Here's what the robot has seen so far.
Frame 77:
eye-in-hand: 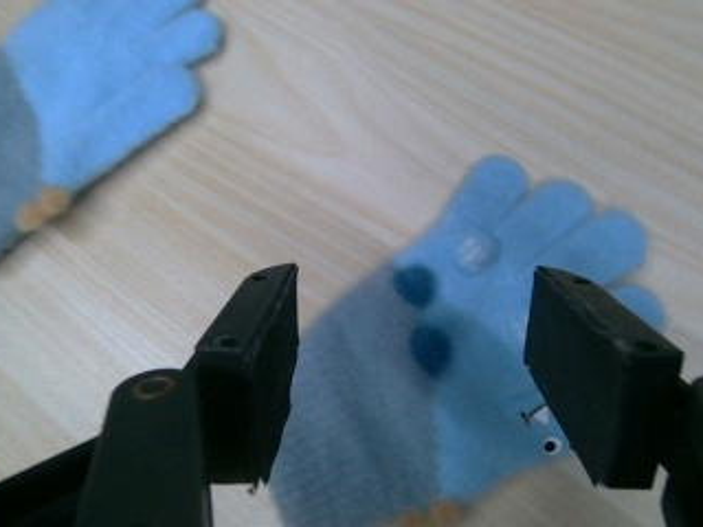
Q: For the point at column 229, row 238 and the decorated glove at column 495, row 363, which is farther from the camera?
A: My answer is the point at column 229, row 238.
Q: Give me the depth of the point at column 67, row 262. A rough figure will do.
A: 0.17 meters, roughly.
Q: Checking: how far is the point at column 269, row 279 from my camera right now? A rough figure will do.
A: I'd say 0.09 meters.
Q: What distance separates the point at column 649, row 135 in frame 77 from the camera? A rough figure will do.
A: Its depth is about 0.15 meters.
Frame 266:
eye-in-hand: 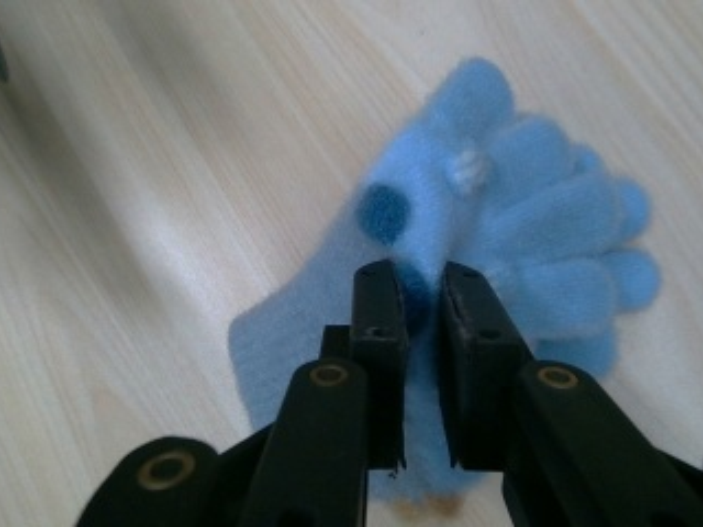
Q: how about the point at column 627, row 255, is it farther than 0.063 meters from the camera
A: Yes.
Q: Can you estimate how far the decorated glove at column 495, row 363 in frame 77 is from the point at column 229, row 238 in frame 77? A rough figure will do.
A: Straight line: 0.10 meters.
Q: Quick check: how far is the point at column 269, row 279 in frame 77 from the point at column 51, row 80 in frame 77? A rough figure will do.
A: About 0.15 meters.
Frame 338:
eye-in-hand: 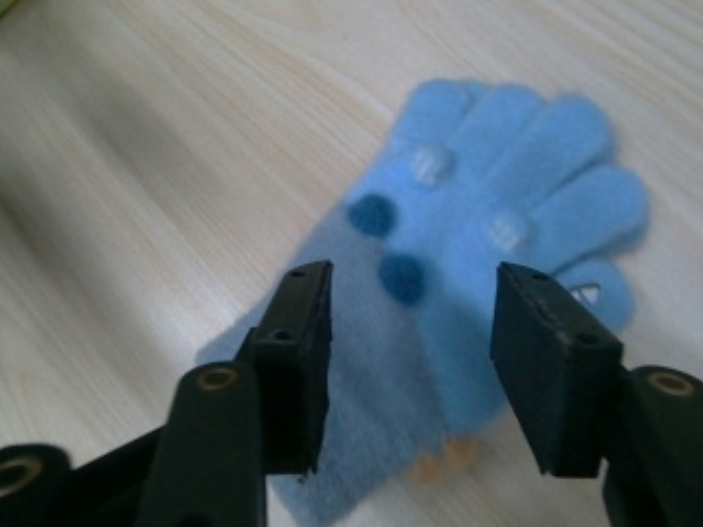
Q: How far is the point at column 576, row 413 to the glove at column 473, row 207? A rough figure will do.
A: I get 0.08 meters.
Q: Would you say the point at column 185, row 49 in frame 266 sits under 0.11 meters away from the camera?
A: No.
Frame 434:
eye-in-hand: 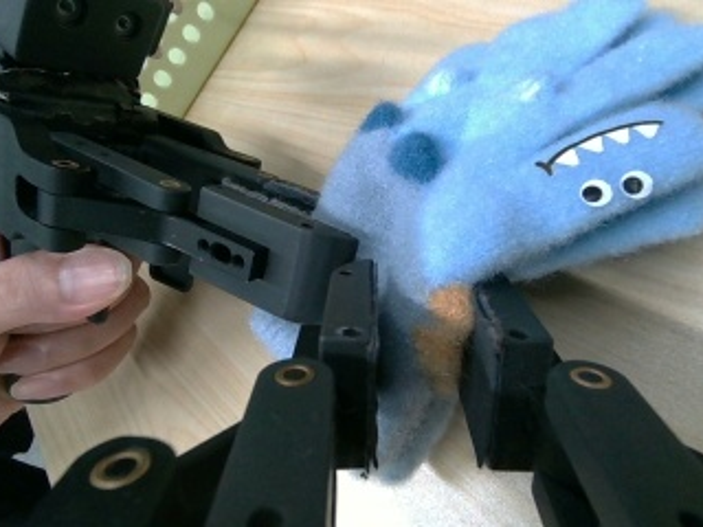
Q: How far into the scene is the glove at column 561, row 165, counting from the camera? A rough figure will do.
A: Depth: 0.08 meters.
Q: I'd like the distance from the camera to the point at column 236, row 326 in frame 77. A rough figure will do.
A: 0.08 meters or so.
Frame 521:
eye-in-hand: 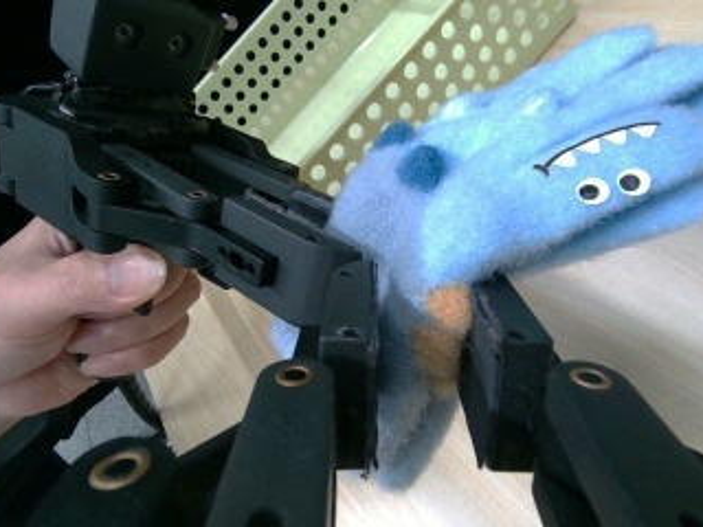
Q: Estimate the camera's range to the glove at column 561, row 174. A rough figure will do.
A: About 0.08 meters.
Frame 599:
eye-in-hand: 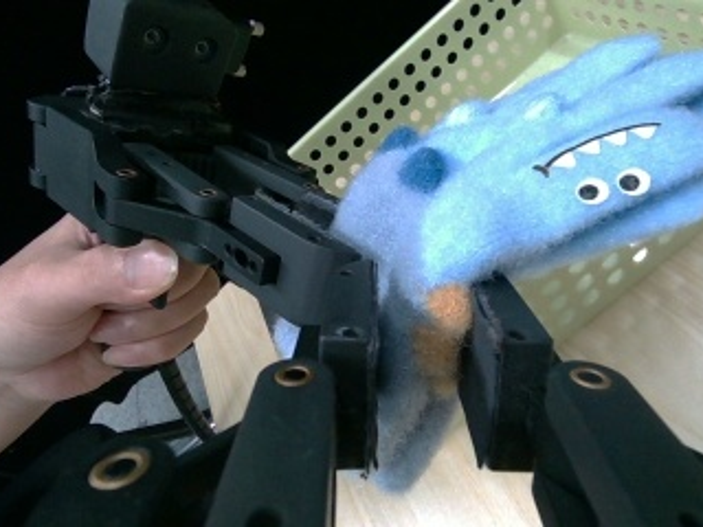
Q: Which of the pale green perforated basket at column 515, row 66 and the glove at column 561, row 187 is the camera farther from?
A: Probably the pale green perforated basket.
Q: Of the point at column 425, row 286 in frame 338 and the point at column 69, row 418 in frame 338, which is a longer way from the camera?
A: Looks like the point at column 69, row 418 in frame 338.
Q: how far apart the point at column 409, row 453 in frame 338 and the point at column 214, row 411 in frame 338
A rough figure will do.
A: That's roughly 0.08 meters.
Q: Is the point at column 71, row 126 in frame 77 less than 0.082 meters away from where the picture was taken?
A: No.
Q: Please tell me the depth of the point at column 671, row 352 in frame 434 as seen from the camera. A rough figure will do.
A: I'd estimate 0.10 meters.
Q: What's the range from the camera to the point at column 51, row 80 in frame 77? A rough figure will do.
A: I'd say 0.18 meters.
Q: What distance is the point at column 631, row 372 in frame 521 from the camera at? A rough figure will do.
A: I'd estimate 0.19 meters.
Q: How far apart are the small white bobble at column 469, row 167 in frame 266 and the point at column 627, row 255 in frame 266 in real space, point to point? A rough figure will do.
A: It's about 0.09 meters.
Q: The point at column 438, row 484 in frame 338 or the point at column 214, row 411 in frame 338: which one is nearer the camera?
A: Going with the point at column 214, row 411 in frame 338.
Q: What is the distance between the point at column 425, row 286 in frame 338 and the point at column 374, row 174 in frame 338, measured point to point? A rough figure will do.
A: Looks like 0.04 meters.
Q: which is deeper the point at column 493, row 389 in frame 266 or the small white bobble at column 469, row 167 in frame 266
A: I think the small white bobble at column 469, row 167 in frame 266.
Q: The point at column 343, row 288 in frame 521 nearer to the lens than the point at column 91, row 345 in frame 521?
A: Yes.
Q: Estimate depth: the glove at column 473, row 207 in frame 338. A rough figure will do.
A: Estimated at 0.14 meters.
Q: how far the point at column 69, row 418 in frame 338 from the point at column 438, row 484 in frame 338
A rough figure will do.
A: Straight line: 0.13 meters.
